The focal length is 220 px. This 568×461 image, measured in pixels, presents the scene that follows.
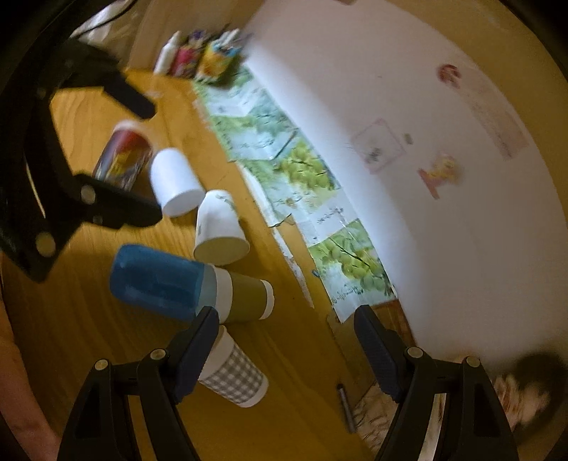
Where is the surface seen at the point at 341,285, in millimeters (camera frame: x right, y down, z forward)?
(106, 69, 418)

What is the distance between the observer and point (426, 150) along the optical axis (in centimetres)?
24.7

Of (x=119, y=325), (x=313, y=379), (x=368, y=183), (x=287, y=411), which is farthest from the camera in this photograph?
(x=368, y=183)

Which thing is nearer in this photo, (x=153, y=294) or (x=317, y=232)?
(x=153, y=294)

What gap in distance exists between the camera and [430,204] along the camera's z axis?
0.268 metres

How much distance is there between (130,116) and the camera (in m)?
0.283

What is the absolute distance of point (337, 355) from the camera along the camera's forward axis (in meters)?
0.348

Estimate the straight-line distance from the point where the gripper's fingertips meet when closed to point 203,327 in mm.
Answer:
54

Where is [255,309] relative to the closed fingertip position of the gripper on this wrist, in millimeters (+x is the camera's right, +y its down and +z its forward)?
(-39, 33, 118)

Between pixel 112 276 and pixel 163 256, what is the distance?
0.208 feet

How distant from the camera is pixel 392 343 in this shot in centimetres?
7.9

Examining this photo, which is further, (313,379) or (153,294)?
(313,379)

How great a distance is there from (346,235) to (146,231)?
0.328 meters

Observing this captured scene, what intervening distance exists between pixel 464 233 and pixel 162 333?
42.3cm

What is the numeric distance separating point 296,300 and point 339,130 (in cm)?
29.9

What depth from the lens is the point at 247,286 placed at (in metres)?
0.244

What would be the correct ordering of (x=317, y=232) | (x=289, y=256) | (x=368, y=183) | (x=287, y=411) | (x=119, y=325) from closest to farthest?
(x=119, y=325), (x=287, y=411), (x=368, y=183), (x=289, y=256), (x=317, y=232)

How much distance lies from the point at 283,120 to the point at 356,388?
55.6 centimetres

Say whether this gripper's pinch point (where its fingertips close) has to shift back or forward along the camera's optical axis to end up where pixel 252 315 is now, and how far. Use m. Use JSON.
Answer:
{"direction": "forward", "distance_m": 0.117}

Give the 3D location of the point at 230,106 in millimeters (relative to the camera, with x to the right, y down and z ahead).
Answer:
(-148, -371, 461)

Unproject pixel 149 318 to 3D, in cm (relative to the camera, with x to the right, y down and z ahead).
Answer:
(-16.3, 8.1, 21.3)

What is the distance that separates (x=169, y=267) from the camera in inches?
8.00

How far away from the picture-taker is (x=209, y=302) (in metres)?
0.205

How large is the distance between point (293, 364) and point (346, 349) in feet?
0.394

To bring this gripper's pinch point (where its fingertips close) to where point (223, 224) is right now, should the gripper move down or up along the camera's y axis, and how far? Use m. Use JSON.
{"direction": "up", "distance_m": 0.067}

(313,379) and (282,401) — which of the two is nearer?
(282,401)

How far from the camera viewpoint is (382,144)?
0.957 ft
